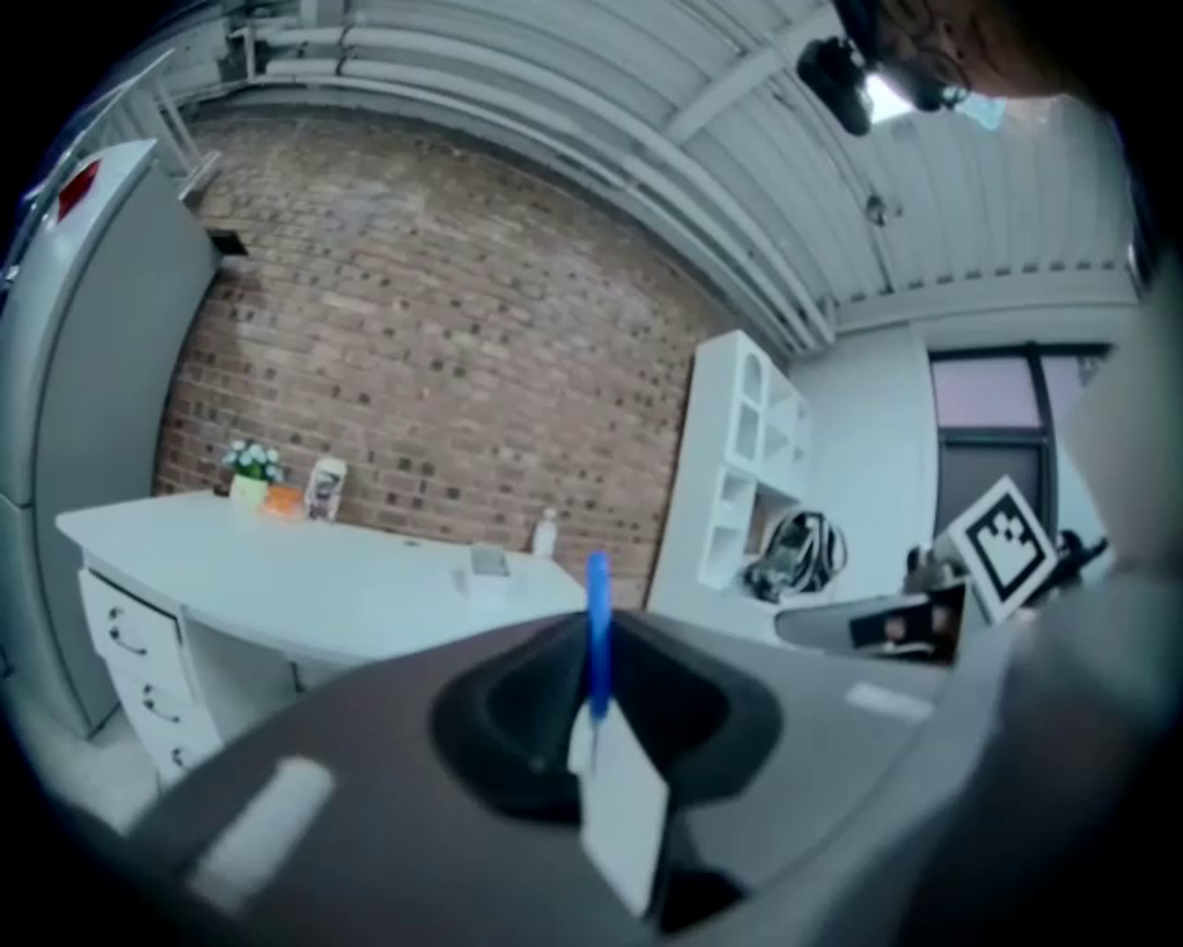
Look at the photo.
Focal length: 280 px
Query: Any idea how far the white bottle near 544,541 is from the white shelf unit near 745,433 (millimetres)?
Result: ~1056 millimeters.
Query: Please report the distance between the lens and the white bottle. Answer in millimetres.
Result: ~944 millimeters.
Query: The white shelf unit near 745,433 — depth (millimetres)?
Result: ~1253 millimeters.
